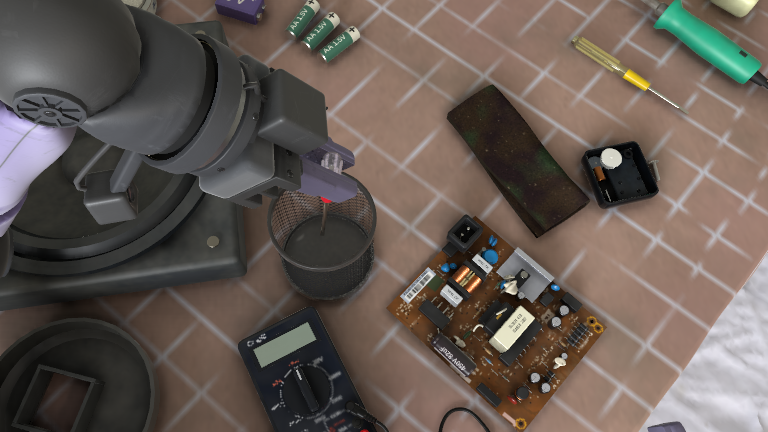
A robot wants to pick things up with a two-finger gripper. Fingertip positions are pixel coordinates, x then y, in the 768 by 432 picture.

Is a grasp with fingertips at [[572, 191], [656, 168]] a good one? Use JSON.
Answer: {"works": false, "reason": "blocked"}

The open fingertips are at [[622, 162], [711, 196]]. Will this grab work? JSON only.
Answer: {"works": false, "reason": "finger_hits_object"}

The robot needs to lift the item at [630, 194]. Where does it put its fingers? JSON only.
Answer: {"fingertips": [[578, 149], [656, 204]]}

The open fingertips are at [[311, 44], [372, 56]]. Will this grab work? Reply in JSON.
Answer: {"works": false, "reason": "blocked"}

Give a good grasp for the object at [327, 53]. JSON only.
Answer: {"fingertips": [[314, 67], [362, 29]]}

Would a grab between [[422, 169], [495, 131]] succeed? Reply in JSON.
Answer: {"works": false, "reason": "finger_hits_object"}

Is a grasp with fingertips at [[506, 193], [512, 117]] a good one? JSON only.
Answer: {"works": false, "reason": "too_narrow"}

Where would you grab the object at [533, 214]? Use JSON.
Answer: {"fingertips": [[478, 179], [547, 139]]}

